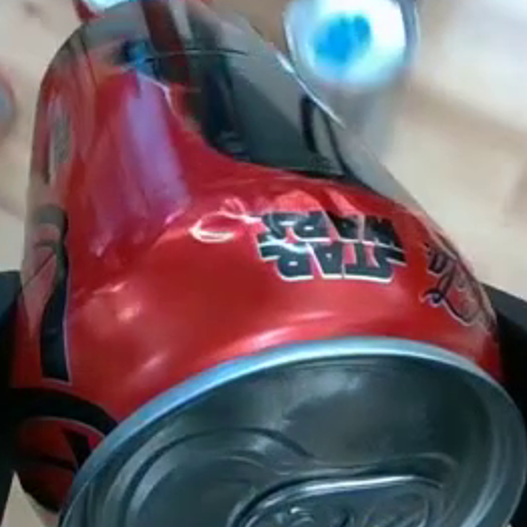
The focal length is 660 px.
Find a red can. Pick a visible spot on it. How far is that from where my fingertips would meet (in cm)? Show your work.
Where the fingertips would meet: at (260, 309), depth: about 10.9 cm
Red can: at (274, 423), depth: about 6.6 cm
Forward = object depth - fingertip depth = 6.6 - 10.9 = -4.3 cm
Right of the fingertips: about -0.3 cm
Down from the fingertips: about 0.4 cm
Distance = sqrt(forward^2 + right^2 + down^2) = sqrt((-4.3)^2 + (-0.3)^2 + 0.4^2) = 4.3 cm
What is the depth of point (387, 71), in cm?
25.1
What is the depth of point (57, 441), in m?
0.070
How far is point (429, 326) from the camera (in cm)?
6.7
